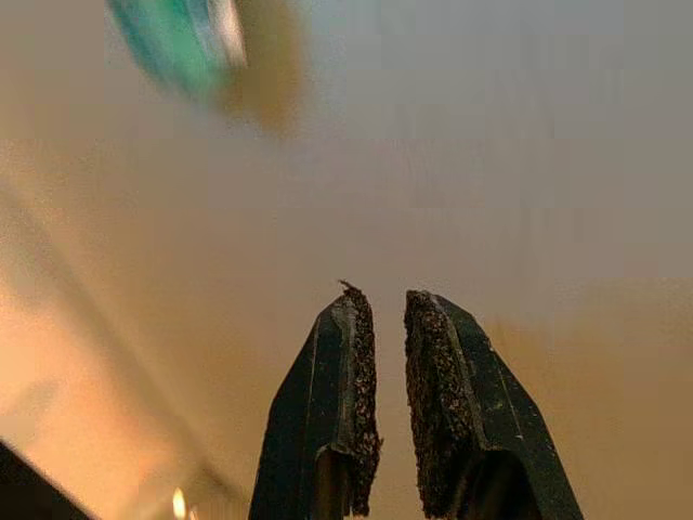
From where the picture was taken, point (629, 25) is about 95 mm away.
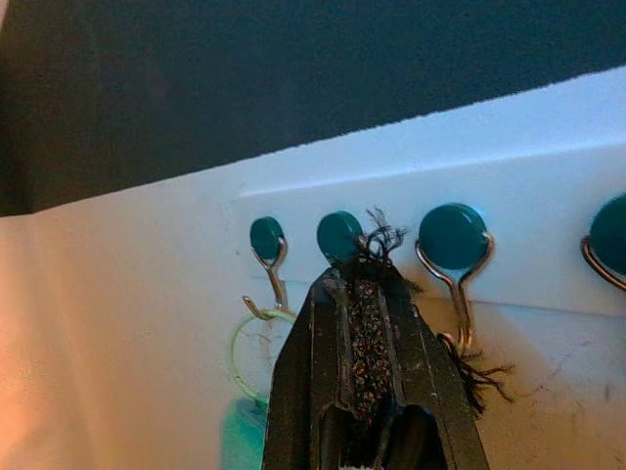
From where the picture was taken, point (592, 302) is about 92 mm away.
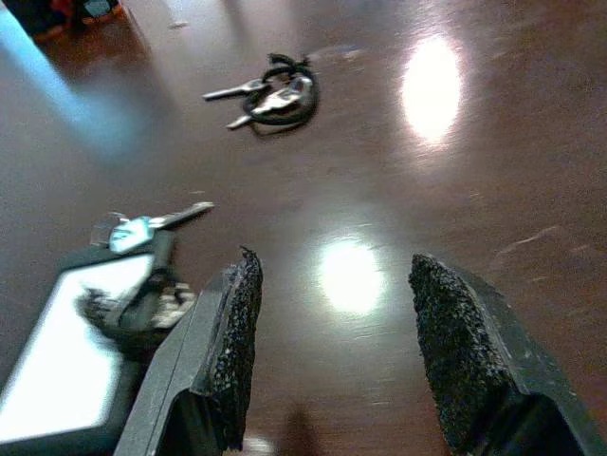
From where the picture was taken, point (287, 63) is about 296 mm away.
